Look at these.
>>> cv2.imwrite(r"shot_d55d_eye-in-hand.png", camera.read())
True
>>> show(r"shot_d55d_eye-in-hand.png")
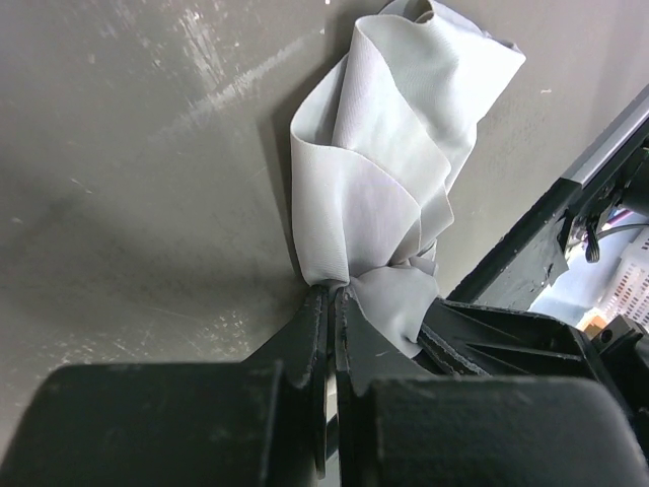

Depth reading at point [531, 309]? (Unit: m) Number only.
0.427

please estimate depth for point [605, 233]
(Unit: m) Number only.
0.374

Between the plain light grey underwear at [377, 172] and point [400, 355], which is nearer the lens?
point [400, 355]

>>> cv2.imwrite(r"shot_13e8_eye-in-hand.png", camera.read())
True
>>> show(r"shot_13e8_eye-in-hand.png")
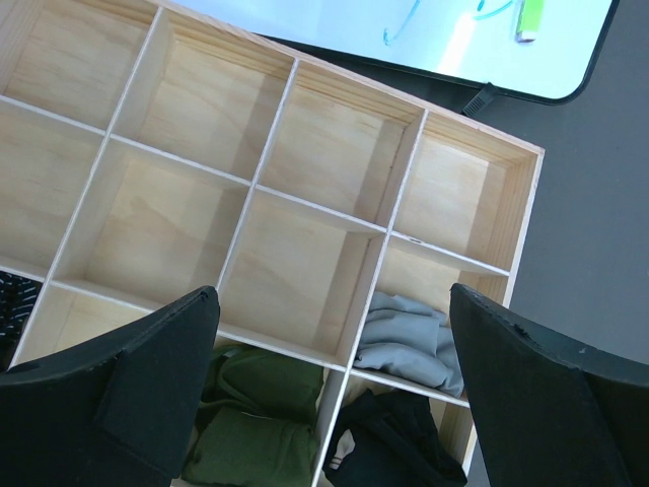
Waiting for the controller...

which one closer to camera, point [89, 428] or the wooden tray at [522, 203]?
point [89, 428]

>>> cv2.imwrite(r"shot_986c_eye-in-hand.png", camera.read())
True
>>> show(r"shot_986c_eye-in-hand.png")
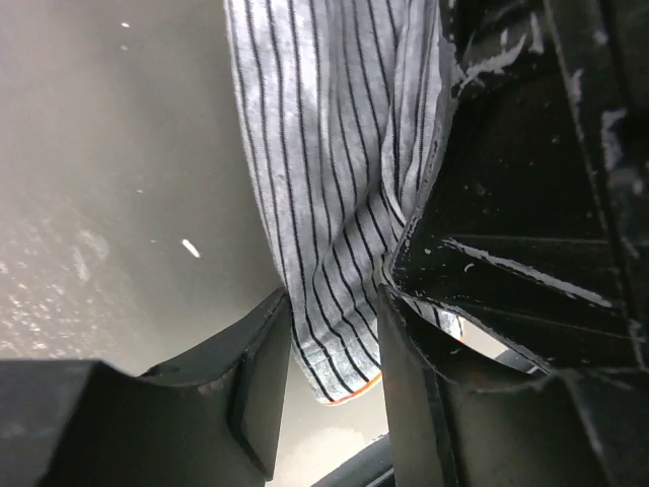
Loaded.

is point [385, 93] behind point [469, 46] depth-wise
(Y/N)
Y

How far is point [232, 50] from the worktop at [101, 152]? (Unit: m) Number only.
0.052

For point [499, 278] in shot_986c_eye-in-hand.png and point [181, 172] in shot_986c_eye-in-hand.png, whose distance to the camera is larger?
point [181, 172] in shot_986c_eye-in-hand.png

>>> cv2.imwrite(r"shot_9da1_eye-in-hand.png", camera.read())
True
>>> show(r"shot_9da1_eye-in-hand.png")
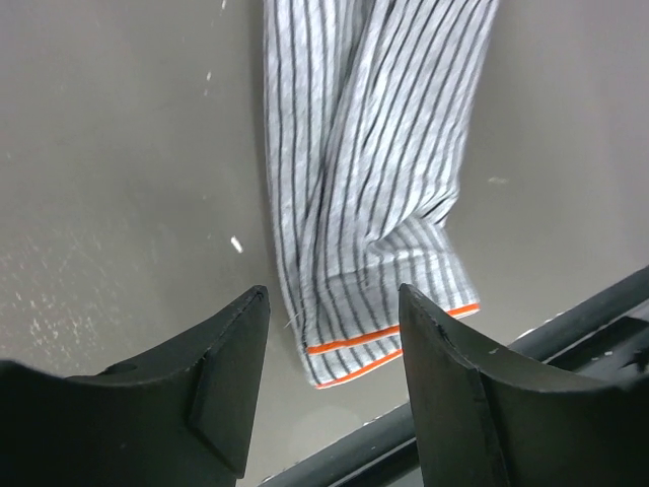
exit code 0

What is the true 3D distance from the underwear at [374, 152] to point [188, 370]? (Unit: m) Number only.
0.118

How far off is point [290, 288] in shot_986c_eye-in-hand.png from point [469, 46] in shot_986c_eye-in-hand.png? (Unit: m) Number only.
0.098

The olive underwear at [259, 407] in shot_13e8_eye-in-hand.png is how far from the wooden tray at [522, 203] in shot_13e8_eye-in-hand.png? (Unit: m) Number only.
0.273

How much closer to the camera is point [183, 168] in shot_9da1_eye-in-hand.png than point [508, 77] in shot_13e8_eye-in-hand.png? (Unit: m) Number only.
0.152

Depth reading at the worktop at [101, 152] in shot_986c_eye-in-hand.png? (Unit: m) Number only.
0.124

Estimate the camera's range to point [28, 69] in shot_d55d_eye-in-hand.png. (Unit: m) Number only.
0.065

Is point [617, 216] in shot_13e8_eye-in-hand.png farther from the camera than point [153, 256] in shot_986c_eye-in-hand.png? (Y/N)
Y

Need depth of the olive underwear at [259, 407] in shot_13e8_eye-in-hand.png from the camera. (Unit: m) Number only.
0.307

